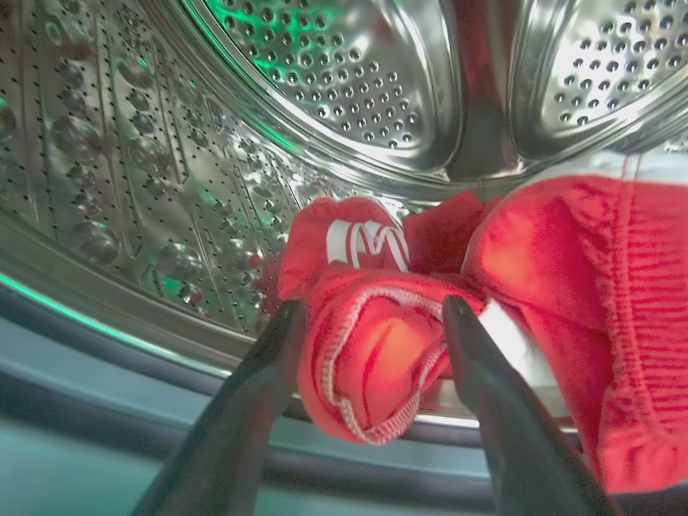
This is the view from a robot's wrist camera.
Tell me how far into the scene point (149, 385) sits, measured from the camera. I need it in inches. About 4.9 in.
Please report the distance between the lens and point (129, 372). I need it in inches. About 4.9 in from the camera.
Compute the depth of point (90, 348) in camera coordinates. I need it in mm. 123 mm.
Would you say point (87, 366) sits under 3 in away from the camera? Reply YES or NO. NO
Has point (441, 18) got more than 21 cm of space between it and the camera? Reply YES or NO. YES
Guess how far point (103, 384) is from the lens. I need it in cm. 11.9 cm.
